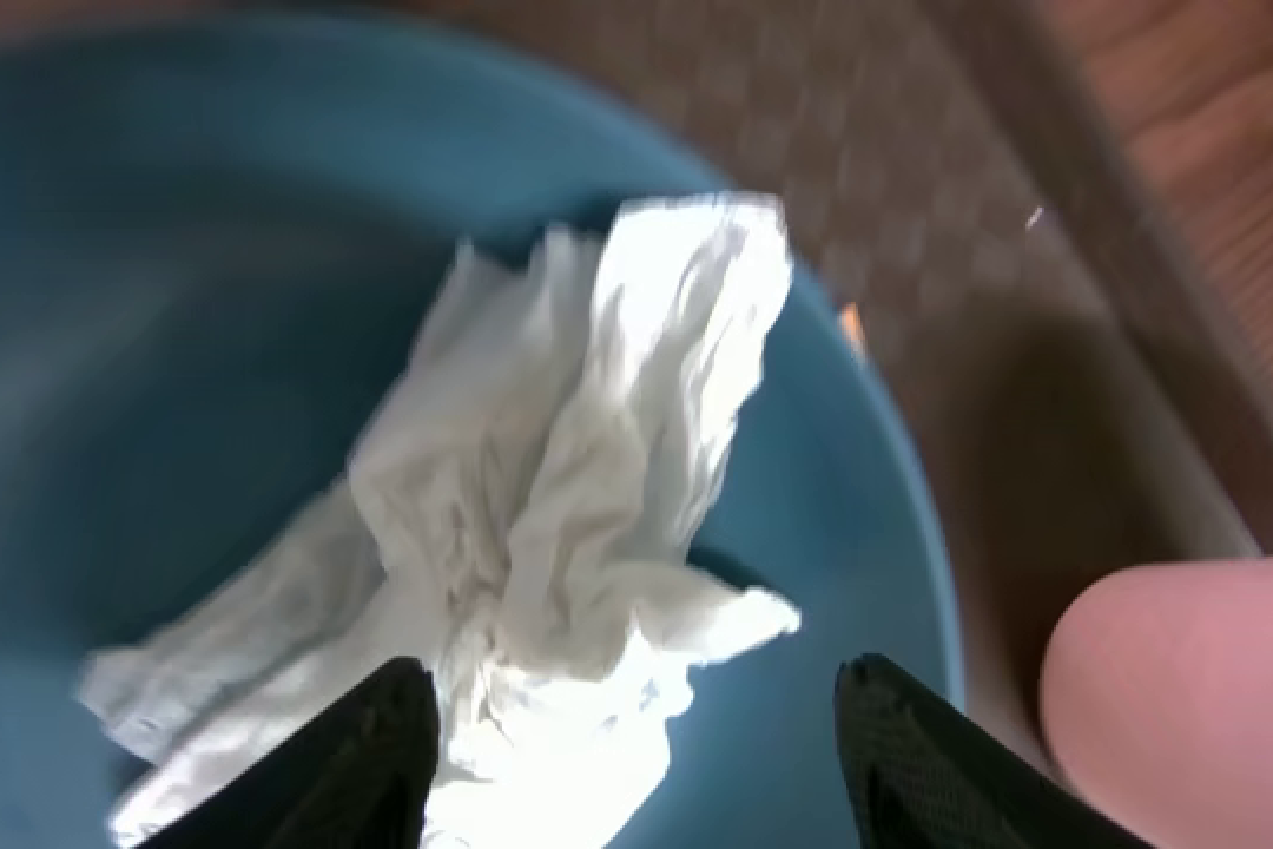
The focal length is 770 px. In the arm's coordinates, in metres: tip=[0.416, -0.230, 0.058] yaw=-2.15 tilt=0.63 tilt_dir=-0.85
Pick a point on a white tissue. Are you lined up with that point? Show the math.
White tissue: pixel (543, 449)
Where the gripper would land if lowered straight down: (590, 662)
Error right in the image ≈ -0.008 m
Error up in the image ≈ 0.034 m
Image right, in the arm's axes = (cos(yaw), sin(yaw)) = (cos(-2.15), sin(-2.15)) = (-0.547, -0.837)
Image up, in the arm's axes = (-sin(yaw), cos(yaw)) = (0.837, -0.547)
Move = error right * image right + error up * image up = -0.008 * (-0.547, -0.837) + 0.034 * (0.837, -0.547) = (0.033, -0.012) m
Goal = tip + move = (0.416, -0.230) + (0.033, -0.012) = (0.449, -0.242) m
Distance to move = sqrt(0.033^2 + (-0.012)^2) = 0.035 m
Lined up (within 0.02 m)? 0.035 >= 0.02, so no
